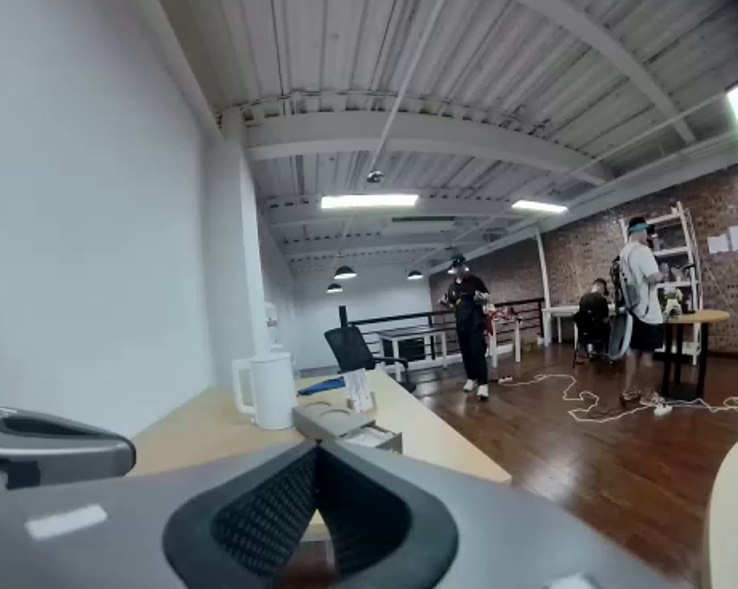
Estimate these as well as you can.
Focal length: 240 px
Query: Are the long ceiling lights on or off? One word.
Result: On
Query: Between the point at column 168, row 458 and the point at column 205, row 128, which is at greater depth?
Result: point at column 205, row 128
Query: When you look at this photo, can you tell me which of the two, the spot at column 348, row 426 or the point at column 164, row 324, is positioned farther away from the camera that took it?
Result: point at column 164, row 324
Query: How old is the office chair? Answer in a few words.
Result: Can't tell from the photo
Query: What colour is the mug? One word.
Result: White
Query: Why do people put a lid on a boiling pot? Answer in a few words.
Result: To keep the heat in
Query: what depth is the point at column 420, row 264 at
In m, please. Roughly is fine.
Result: 5.4
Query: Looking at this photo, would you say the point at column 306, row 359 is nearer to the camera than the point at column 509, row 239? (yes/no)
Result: Yes.
